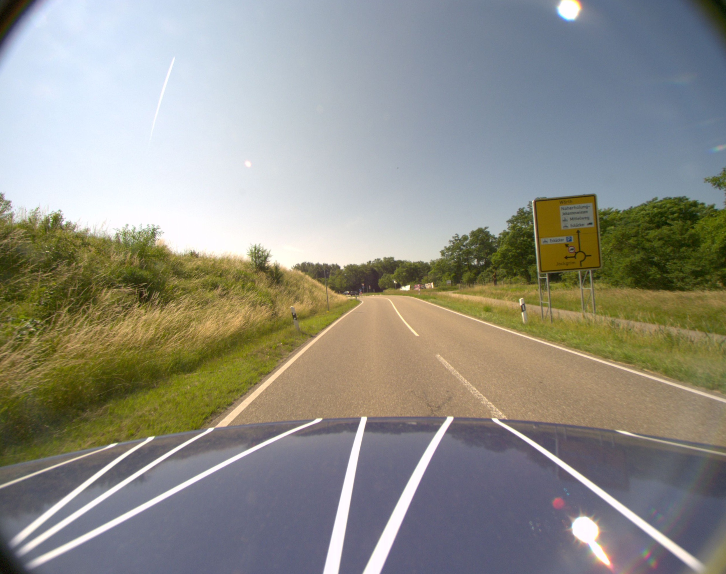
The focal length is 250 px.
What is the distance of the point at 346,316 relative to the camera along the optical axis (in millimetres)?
15015

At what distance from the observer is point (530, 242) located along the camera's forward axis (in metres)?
48.0

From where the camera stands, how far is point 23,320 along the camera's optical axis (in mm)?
4771

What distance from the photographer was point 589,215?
9.77 meters

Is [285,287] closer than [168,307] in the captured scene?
No

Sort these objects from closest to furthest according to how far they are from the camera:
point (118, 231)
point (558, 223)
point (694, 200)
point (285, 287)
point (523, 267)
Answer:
point (558, 223) → point (118, 231) → point (285, 287) → point (523, 267) → point (694, 200)

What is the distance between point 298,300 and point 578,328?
622 inches

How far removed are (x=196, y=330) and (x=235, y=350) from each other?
1601 millimetres

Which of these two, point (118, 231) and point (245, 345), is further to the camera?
point (118, 231)

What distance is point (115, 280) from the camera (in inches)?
311

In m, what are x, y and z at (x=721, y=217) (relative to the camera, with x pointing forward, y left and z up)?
(17.53, -24.54, 4.98)

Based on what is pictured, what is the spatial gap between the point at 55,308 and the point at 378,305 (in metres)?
19.2

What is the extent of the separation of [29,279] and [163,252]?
486 cm

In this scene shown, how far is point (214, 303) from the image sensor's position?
1007 centimetres

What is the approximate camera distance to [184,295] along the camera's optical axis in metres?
9.07

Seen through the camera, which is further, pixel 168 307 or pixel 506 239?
pixel 506 239

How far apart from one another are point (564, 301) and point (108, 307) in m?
26.2

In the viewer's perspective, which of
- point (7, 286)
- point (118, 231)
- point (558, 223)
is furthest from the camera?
point (118, 231)

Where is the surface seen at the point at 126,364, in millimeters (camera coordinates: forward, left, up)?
(4460, 4166, -1297)

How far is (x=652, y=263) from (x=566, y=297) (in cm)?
977

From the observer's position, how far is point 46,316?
5.52 m

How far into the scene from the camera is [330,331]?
10.0 metres

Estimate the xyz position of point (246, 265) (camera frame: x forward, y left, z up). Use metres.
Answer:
(19.63, 9.10, 1.84)
